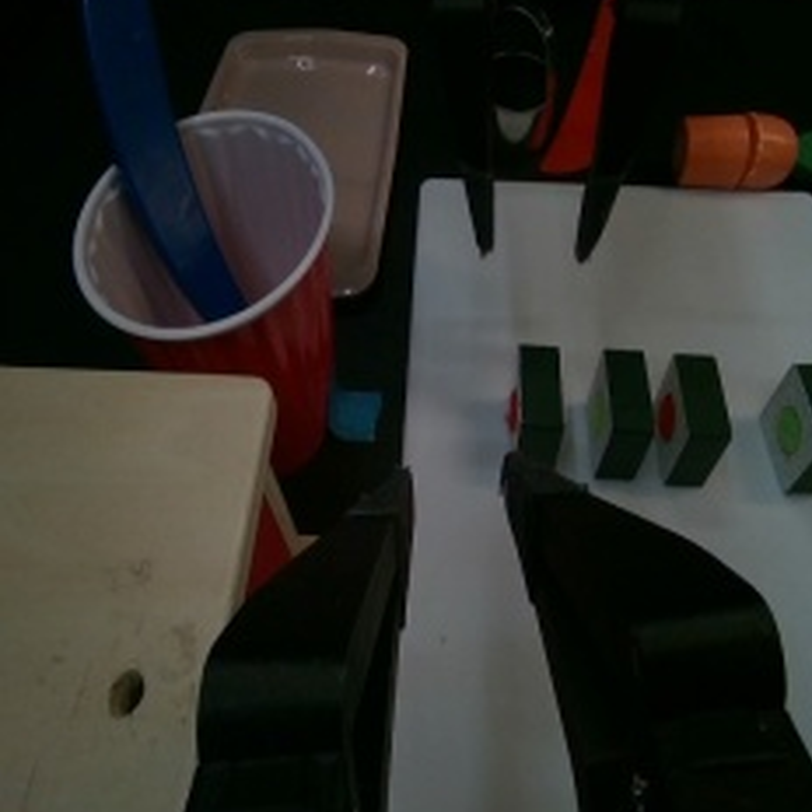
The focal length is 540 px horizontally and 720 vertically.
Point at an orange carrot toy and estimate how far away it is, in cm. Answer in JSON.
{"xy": [740, 148], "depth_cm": 32.1}
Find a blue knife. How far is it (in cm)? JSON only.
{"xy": [134, 127], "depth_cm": 19.9}
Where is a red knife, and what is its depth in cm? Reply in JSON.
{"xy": [589, 71], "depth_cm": 39.3}
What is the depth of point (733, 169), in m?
0.33
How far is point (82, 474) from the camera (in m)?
0.15
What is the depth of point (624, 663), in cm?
7.6
